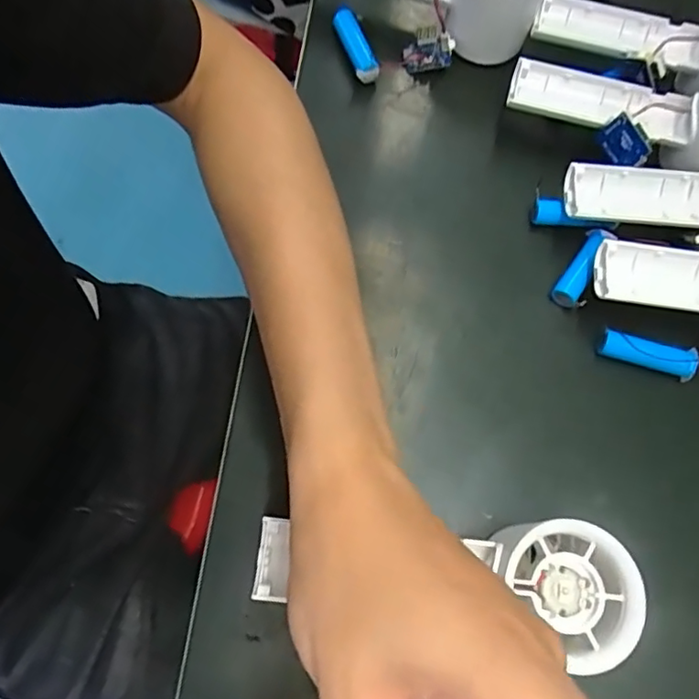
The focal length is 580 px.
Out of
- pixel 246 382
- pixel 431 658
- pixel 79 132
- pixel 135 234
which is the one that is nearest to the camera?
pixel 431 658

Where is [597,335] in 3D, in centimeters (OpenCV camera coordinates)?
(13.8, -0.8, 32.3)

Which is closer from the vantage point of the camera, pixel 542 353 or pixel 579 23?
pixel 542 353

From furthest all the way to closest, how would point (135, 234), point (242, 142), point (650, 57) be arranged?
point (135, 234), point (650, 57), point (242, 142)

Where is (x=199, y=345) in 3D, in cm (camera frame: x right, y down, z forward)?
(-13.1, -0.4, 50.8)

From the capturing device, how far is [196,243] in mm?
1159

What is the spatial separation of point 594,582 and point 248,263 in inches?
8.00

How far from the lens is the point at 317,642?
0.553 feet

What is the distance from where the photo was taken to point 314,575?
0.577ft

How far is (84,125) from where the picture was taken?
3.466ft

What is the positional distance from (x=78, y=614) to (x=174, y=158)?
2.812ft

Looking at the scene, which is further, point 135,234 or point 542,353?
point 135,234

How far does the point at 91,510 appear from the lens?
0.444 m

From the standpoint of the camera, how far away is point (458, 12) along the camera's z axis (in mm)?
363

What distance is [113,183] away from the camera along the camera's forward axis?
1119mm

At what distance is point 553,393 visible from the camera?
326mm

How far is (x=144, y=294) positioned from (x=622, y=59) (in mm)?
417

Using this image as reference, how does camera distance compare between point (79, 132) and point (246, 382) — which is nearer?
point (246, 382)

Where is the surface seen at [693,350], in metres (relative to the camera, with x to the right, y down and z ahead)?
(0.186, 0.001, 0.315)

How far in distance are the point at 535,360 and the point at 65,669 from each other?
406 mm

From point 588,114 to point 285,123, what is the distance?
0.628 ft

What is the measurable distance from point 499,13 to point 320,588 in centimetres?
34.1

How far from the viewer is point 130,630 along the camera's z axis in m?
0.447
